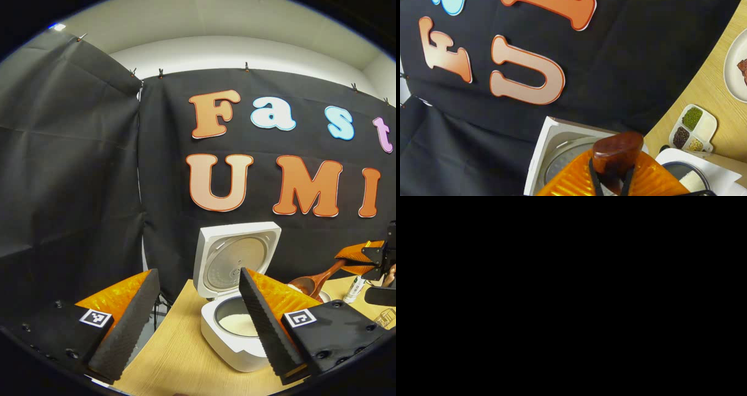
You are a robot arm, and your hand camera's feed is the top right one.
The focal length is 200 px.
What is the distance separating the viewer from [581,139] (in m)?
0.304

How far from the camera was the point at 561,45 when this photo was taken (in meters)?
0.609

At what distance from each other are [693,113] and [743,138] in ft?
0.669

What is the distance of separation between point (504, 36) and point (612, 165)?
626 mm

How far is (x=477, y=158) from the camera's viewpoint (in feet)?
2.705

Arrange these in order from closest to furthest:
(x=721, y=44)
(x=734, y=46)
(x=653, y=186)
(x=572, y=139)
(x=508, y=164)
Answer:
(x=653, y=186) < (x=572, y=139) < (x=734, y=46) < (x=721, y=44) < (x=508, y=164)

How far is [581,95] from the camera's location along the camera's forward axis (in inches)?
29.60

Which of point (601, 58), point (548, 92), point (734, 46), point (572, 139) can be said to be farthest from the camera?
point (548, 92)

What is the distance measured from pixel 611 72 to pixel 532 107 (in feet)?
1.269

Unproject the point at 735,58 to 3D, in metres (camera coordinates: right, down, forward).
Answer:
(0.403, -0.091, 0.361)

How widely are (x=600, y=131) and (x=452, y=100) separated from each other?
0.885 metres

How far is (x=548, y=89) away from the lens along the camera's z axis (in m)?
0.748

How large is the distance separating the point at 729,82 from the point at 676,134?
0.269 meters

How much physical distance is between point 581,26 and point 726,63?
43.3 cm

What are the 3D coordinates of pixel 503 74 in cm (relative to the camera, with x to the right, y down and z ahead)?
(-27.5, -9.3, 72.8)

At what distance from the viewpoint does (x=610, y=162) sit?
0.360 feet

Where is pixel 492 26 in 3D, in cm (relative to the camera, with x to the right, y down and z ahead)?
(-28.5, -25.4, 59.1)

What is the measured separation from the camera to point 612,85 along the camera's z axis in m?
0.700

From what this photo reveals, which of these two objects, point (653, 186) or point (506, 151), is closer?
point (653, 186)

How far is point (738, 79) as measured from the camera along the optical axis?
1.135 feet

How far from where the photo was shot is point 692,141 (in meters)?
0.480

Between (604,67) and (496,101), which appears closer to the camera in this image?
(604,67)
